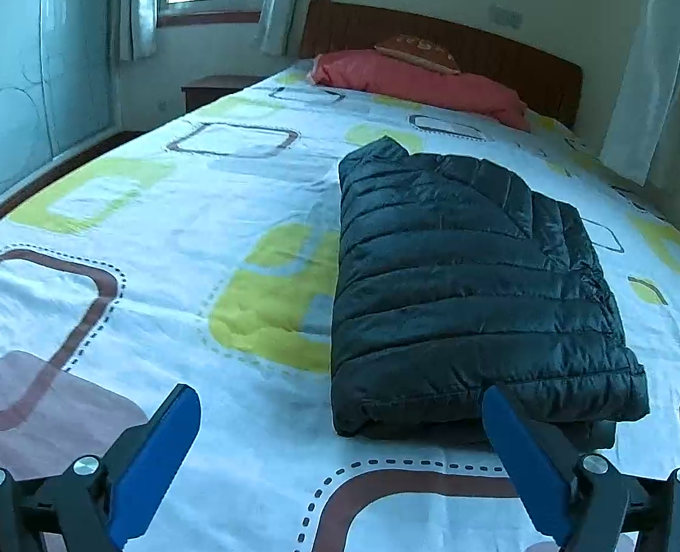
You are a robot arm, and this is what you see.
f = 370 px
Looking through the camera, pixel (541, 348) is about 21.8 cm away.
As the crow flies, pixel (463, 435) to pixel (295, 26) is 203.7 cm.
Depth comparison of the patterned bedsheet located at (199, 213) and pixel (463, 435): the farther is the patterned bedsheet located at (199, 213).
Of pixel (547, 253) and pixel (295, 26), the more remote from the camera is pixel (295, 26).
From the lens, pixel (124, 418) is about 22.8 cm away.
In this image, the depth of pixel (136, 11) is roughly 157.4 cm.
